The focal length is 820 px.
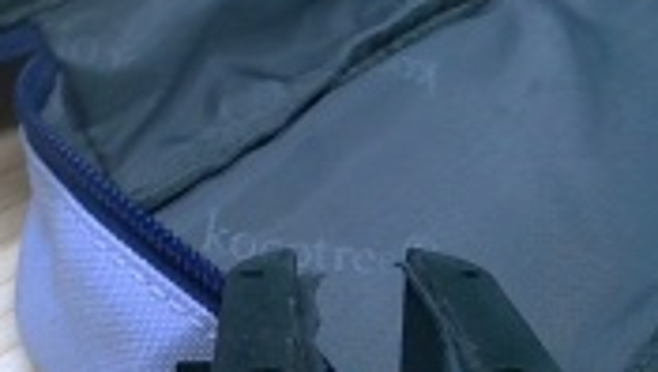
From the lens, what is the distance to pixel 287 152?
17.4 centimetres

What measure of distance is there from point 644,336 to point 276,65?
0.313ft

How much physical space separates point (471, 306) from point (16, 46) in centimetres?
11.1

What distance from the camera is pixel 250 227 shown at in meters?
0.161

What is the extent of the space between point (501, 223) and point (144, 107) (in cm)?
7.7

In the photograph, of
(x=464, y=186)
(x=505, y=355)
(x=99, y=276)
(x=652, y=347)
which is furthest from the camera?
(x=464, y=186)

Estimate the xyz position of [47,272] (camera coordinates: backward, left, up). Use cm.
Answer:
(-11.9, 4.2, -1.3)

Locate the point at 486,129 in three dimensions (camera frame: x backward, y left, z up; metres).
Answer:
(-0.183, -0.034, 0.012)

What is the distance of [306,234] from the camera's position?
16.1cm

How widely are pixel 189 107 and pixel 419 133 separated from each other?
1.95 inches

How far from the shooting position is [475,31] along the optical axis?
20.5cm

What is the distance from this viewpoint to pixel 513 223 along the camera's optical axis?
167 millimetres

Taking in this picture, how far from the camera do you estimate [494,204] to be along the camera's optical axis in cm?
17.0

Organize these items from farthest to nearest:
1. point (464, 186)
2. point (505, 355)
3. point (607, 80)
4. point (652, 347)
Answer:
point (607, 80)
point (464, 186)
point (652, 347)
point (505, 355)

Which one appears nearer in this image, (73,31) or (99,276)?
(99,276)

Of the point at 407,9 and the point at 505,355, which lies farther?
the point at 407,9

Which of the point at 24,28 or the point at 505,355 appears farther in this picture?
the point at 24,28

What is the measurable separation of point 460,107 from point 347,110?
0.083ft

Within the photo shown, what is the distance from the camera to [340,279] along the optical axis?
0.152 m

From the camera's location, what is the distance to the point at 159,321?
0.312 ft

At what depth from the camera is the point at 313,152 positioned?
174 mm

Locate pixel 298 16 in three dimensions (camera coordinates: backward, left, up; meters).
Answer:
(-0.191, 0.007, 0.038)

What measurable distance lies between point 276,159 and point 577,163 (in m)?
0.064
